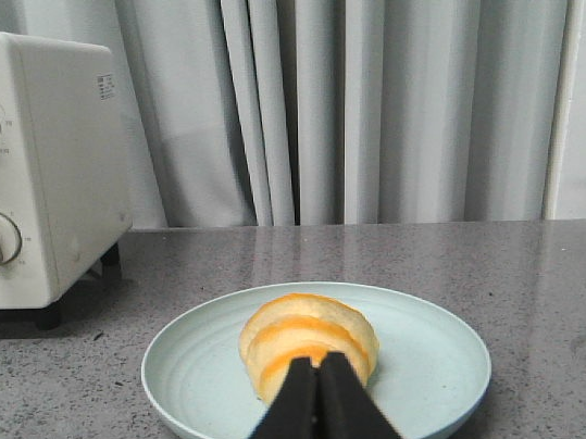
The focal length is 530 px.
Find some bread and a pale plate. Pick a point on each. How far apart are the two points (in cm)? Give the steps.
Bread: pixel (298, 325), depth ≈ 29.9 cm
Pale plate: pixel (428, 383), depth ≈ 31.7 cm
Offset across the image ≈ 8.5 cm
Depth offset = 31.7 - 29.9 = 1.8 cm
Distance = √(offset across the image² + depth offset²) = √(8.5² + 1.8²) = 8.7 cm
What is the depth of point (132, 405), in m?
0.306
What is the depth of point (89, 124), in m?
0.437
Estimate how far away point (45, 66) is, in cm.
36.1
